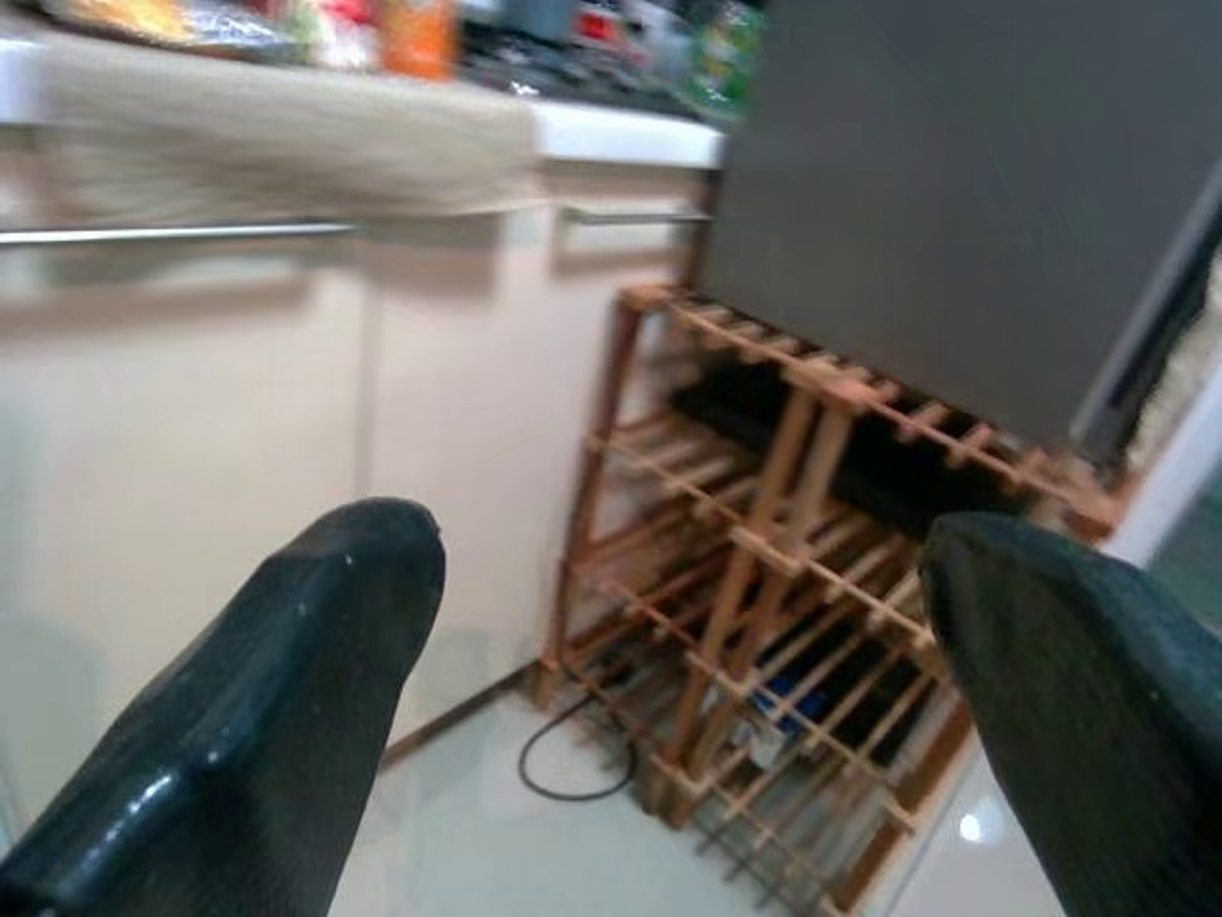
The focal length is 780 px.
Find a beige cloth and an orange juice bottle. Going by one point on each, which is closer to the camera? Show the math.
Beige cloth: pixel (163, 134), depth ≈ 39.5 cm
Orange juice bottle: pixel (417, 27), depth ≈ 52.6 cm
Depths: 39.5 < 52.6
Closer to the camera: beige cloth
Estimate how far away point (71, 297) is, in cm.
41.4
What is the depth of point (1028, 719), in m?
0.078
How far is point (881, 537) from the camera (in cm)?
84.5
